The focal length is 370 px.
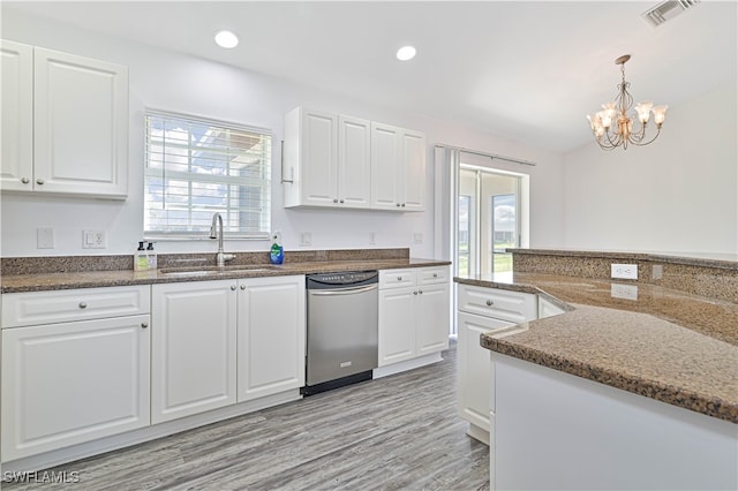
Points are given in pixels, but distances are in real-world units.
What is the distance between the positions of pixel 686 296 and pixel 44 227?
3420 millimetres

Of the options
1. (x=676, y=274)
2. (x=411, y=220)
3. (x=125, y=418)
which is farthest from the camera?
(x=411, y=220)

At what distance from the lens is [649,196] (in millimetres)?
5152

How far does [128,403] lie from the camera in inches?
80.7

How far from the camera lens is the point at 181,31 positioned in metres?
2.57

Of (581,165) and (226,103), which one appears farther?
(581,165)

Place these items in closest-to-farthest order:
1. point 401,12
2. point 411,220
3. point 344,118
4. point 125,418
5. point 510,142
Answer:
1. point 125,418
2. point 401,12
3. point 344,118
4. point 411,220
5. point 510,142

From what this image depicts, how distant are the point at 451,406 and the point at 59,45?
3.51m

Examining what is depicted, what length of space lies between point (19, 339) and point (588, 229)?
6442 mm

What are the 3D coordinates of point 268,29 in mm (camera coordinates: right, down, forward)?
(-714, -1531, 2646)

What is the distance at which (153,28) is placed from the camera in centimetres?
251

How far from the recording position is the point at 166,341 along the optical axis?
2154mm

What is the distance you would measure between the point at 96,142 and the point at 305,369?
6.40ft

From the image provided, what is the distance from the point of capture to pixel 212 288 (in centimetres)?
230

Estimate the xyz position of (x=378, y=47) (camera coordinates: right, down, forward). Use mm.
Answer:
(78, -1569, 2965)

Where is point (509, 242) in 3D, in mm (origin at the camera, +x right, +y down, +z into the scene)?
(2008, -41, 5355)

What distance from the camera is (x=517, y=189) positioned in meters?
5.43

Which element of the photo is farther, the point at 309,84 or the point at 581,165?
the point at 581,165

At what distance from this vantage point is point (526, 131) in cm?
497

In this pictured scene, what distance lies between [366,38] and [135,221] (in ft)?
7.06

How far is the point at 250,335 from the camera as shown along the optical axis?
96.7 inches

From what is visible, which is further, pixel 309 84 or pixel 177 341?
pixel 309 84

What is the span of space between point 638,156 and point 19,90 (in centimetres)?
652
